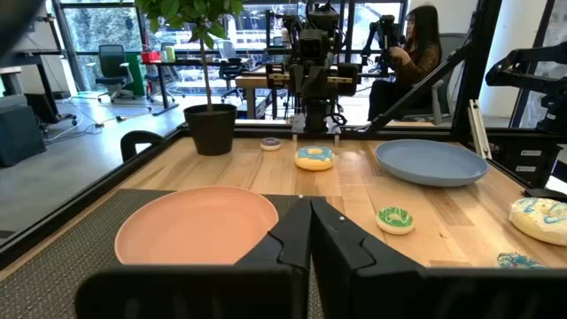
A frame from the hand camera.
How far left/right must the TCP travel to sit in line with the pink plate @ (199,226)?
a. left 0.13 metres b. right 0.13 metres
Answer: a. left 0.13 metres
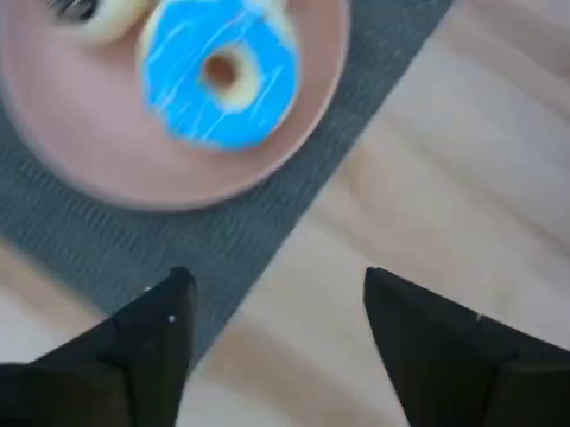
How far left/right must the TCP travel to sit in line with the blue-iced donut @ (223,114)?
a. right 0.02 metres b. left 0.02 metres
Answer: b. left 0.02 metres
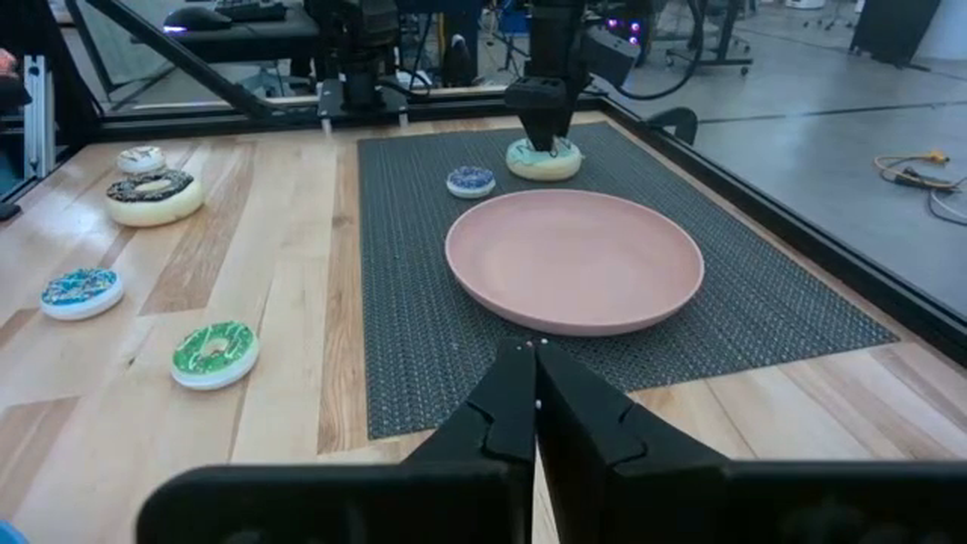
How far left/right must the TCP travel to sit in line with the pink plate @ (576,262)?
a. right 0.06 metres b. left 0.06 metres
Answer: a. right 0.06 metres
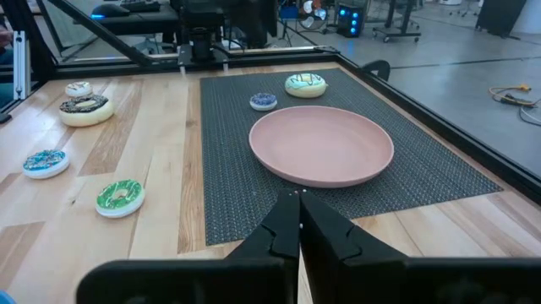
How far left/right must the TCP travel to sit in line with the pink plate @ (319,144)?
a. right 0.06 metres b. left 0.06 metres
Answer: a. right 0.06 metres
